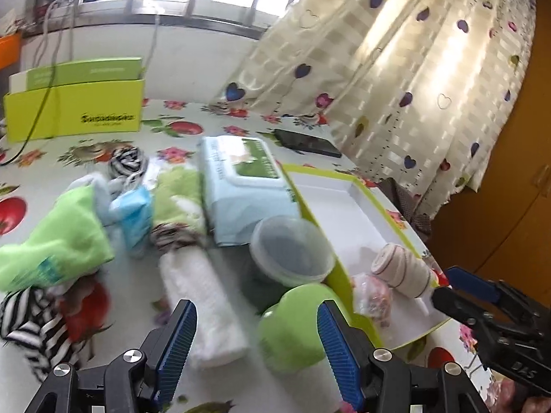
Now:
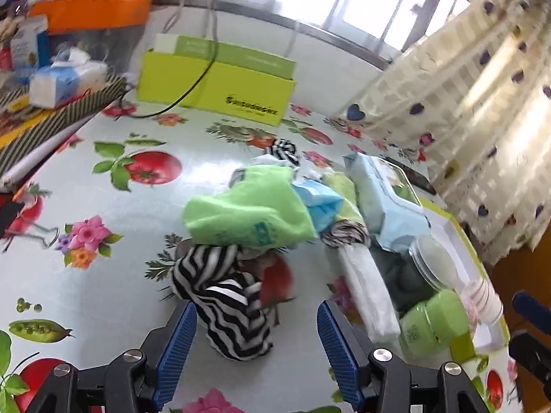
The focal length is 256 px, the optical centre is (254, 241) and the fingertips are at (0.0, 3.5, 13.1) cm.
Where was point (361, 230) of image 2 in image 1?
[187, 230]
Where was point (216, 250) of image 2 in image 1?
[14, 297]
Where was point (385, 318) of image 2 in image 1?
[217, 336]
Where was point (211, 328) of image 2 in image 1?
[32, 369]
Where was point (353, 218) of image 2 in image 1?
[175, 219]
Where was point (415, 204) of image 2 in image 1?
[271, 178]
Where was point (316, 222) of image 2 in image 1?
[128, 236]
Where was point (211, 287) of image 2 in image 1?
[11, 333]
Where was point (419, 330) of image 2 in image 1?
[269, 342]
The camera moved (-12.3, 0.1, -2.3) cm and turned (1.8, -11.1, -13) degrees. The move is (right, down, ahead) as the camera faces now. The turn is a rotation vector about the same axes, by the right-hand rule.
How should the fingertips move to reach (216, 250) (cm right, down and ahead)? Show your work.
Same point in image 1: (14, 297)
Lens distortion: too large to triangulate
Depth by eye ~ 17.0 cm
Right of the camera = (x - centre x) * depth / focal length = (216 - 254) * 17.0 / 256 = -2.5 cm
Down from the camera = (y - centre y) * depth / focal length = (250 - 241) * 17.0 / 256 = 0.6 cm
Offset = (right, down, depth) - fingertips = (-2.5, 0.6, 17.0) - (0.0, 3.5, 13.1) = (-2.5, -2.9, 3.9) cm
Would closing now pinch that exact spot? no
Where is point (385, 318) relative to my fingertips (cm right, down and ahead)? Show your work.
Same point in image 1: (217, 336)
Lens distortion: too large to triangulate
Depth by eye ~ 19.4 cm
Right of the camera ~ 11.4 cm
Down from the camera ~ 6.7 cm
Offset = (right, down, depth) - fingertips = (11.4, 6.7, 19.4) - (0.0, 3.5, 13.1) = (11.4, 3.2, 6.3) cm
Would closing now pinch that exact spot? no
